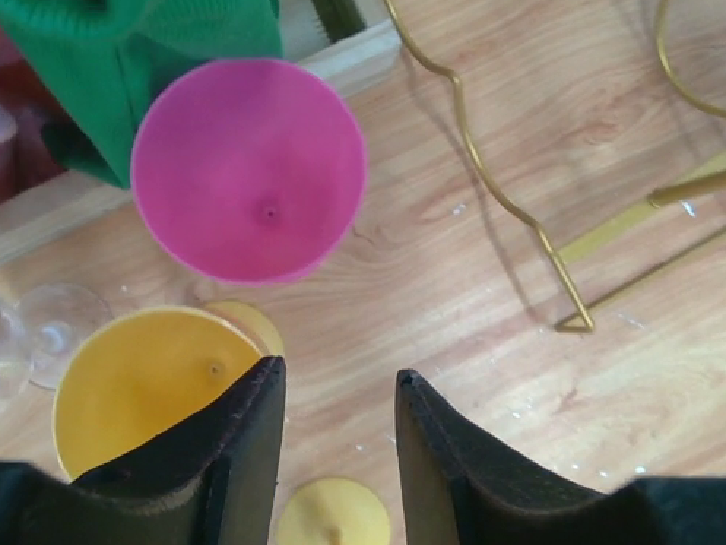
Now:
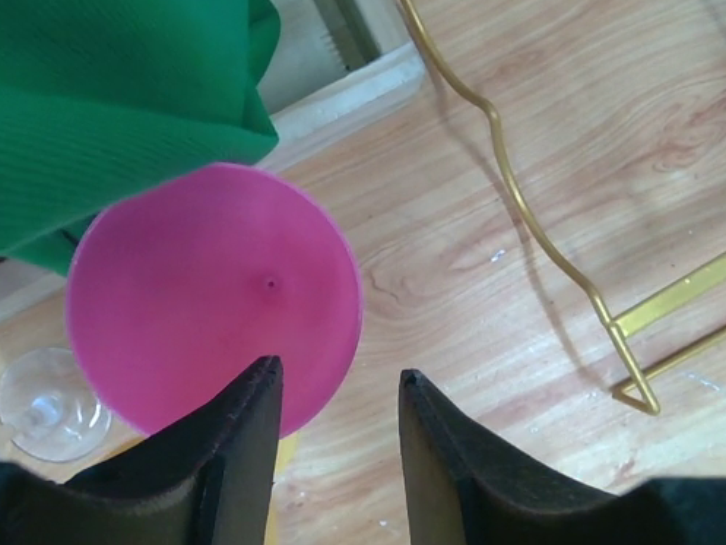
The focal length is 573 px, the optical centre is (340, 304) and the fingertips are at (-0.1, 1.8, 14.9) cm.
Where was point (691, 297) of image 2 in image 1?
[618, 239]
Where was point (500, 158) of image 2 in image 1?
[461, 123]
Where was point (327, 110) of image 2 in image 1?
[321, 70]
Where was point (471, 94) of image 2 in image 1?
[438, 67]
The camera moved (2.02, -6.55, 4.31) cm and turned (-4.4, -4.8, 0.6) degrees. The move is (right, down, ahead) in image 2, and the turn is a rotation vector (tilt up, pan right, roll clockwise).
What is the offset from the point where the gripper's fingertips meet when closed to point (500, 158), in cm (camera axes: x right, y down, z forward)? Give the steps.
Match in image 1: (461, 123)
Lens distortion: small
With the camera's turn undone = (461, 123) rotated by (4.4, 4.8, -0.6) degrees = (514, 67)
Parallax in y = 67 - 158 = -91 px
Pixels from centre = 67 - 304 = -237 px
Depth = (focal length · move down - pixels from centre · move ahead) / parallax = (573 · (-6.55) - (-237) · 4.31) / (-91) = (-3753.15 - (-1021.47)) / (-91) = -2731.68 / (-91) = 30.0 cm
Right of the camera = (x - centre x) · depth / focal length = (500 - 340) · 30.0 / 573 = 8.4 cm
Down from the camera = (y - centre y) · depth / focal length = (158 - 304) · 30.0 / 573 = -7.6 cm
From the fingertips = (right, down, depth) - fingertips = (8.4, -7.6, 30.0) - (-0.1, 1.8, 14.9) = (8.5, -9.4, 15.1) cm
Is that point where the fingertips would close? no
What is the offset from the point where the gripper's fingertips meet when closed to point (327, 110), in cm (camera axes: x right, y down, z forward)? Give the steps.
Match in image 1: (321, 70)
Lens distortion: small
With the camera's turn undone = (321, 70) rotated by (4.4, 4.8, -0.6) degrees = (366, 17)
Parallax in y = 17 - 110 = -93 px
Pixels from centre = 17 - 304 = -287 px
Depth = (focal length · move down - pixels from centre · move ahead) / parallax = (573 · (-6.55) - (-287) · 4.31) / (-93) = (-3753.15 - (-1236.97)) / (-93) = -2516.18 / (-93) = 27.1 cm
Right of the camera = (x - centre x) · depth / focal length = (327 - 340) · 27.1 / 573 = -0.6 cm
Down from the camera = (y - centre y) · depth / focal length = (110 - 304) · 27.1 / 573 = -9.2 cm
From the fingertips = (right, down, depth) - fingertips = (-0.6, -9.2, 27.1) - (-0.1, 1.8, 14.9) = (-0.5, -11.0, 12.2) cm
Is that point where the fingertips would close? no
